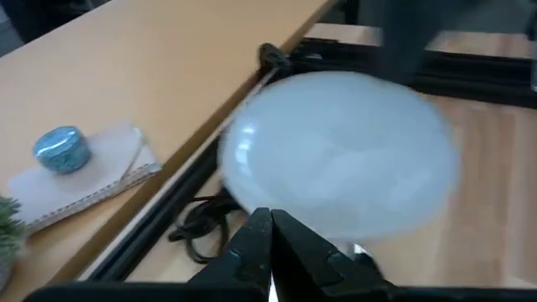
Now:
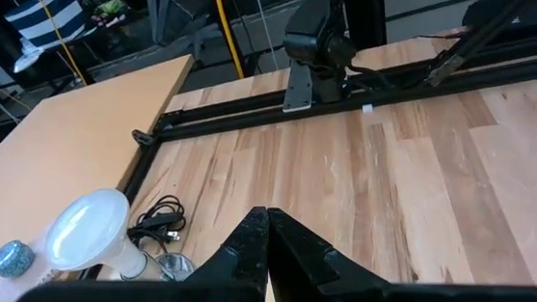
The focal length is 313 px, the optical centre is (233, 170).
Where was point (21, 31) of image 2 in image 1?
out of view
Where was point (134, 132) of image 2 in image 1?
[264, 46]
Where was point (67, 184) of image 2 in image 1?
[151, 84]
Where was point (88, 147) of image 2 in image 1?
[186, 49]
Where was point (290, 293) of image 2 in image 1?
on the gripper
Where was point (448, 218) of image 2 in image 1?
out of view
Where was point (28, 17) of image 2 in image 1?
out of view
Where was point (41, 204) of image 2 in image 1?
[113, 96]
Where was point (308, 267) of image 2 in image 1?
on the gripper
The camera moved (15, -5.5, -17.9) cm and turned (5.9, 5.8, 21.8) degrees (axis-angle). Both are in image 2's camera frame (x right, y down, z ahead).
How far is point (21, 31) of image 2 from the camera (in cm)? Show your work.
In image 1: out of view, so can't triangulate
Estimated depth ≈ 206.4 cm
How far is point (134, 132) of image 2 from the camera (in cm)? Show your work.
In image 1: (264, 46)
Lens distortion: small
With the camera's turn undone = (264, 46) rotated by (-5.9, -5.8, -21.8) degrees = (192, 84)
Shift in x = 192 - 134 = 58 px
Pixels from centre = 192 - 233 = -41 px
Depth = (focal length * move right - pixels from centre * move ahead) / shift = (313 * 15 - (-41) * (-17.9)) / 58 = (4695 - 733.9) / 58 = 3961.1 / 58 = 68.3 cm
